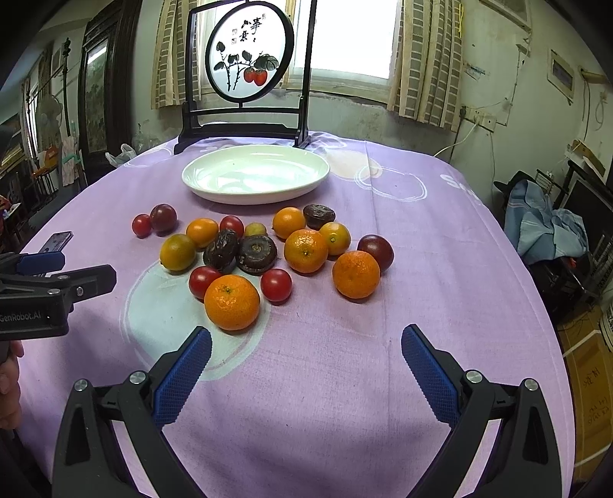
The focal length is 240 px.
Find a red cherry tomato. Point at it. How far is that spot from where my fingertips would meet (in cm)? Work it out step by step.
Where the fingertips would meet: at (309, 325), depth ≈ 12.9 cm
Red cherry tomato: at (275, 284), depth ≈ 20.4 cm
Ahead = object depth - fingertip depth = 20.4 - 12.9 = 7.5 cm
Right of the fingertips ≈ -2.9 cm
Down from the fingertips ≈ -1.6 cm
Distance = √(ahead² + right² + down²) = √(7.5² + (-2.9)² + (-1.6)²) = 8.2 cm
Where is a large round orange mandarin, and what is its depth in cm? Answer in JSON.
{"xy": [230, 300], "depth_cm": 16.9}
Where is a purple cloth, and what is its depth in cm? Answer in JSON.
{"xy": [309, 405], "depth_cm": 14.5}
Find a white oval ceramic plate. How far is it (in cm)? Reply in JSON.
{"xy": [243, 175], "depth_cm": 40.5}
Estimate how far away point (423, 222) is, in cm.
32.8
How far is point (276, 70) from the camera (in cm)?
40.1
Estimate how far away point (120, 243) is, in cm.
25.3
